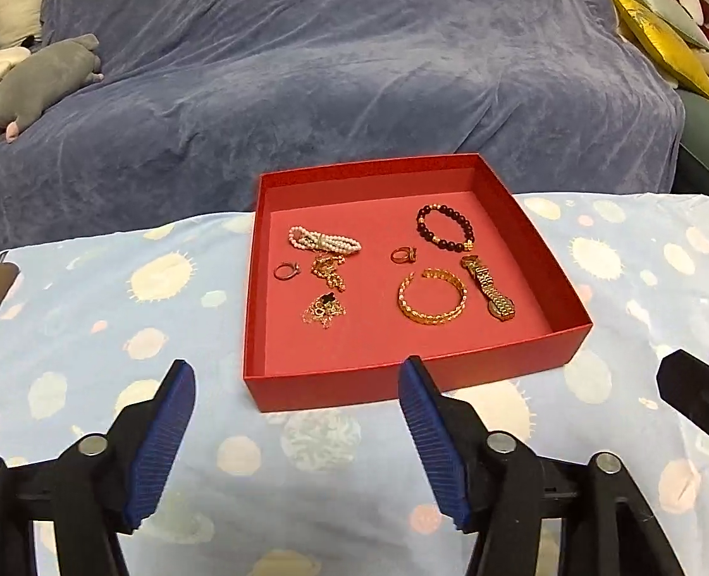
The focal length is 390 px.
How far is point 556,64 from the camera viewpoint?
0.817m

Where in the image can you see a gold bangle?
(432,296)

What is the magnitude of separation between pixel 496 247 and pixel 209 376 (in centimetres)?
28.4

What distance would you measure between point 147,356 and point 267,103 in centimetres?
61.6

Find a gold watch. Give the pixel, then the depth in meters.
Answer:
(489, 286), 0.328 meters

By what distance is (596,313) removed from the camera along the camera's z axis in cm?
31.1

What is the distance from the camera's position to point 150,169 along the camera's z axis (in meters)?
0.750

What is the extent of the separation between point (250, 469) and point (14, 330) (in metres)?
0.300

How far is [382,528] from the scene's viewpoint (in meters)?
0.204

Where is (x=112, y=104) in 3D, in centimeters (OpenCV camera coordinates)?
(-57.1, -44.5, 73.6)

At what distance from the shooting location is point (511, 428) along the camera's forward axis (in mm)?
247

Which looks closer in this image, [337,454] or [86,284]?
[337,454]

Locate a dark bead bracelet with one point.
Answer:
(444, 226)

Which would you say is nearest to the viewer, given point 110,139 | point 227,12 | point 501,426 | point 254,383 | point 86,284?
point 254,383

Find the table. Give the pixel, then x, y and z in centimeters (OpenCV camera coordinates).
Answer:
[212, 497], at (-8.6, 13.6, 21.3)

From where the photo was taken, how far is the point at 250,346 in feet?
0.822

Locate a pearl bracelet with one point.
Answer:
(325, 239)

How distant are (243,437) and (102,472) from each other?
19.6 centimetres

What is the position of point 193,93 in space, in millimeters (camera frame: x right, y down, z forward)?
(-355, -444, 756)

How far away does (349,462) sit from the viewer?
0.771 feet

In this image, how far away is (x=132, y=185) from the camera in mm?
762

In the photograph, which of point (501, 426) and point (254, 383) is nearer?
point (254, 383)
